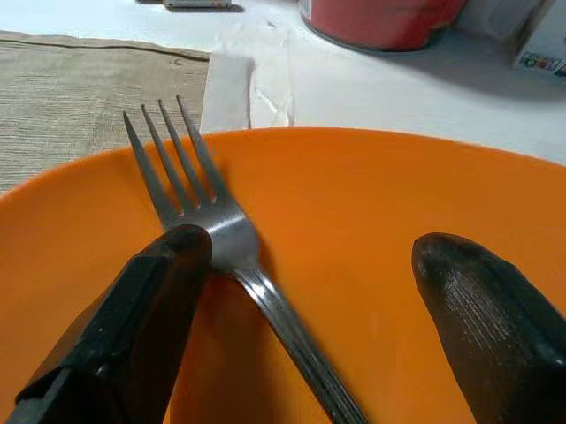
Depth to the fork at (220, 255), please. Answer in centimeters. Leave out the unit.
11.0
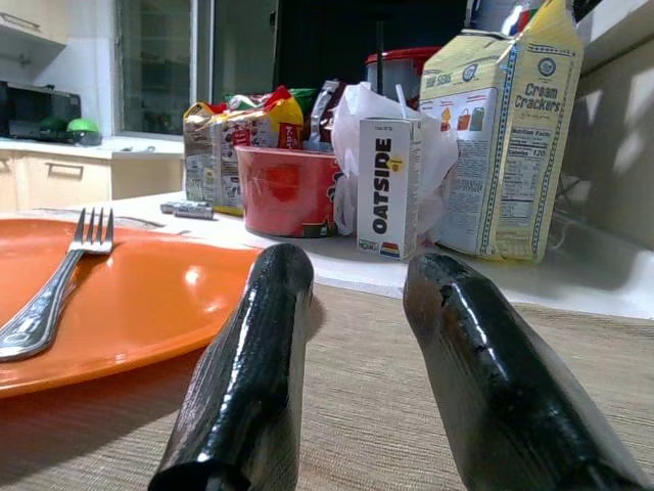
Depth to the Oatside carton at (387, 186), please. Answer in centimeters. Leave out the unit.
34.7
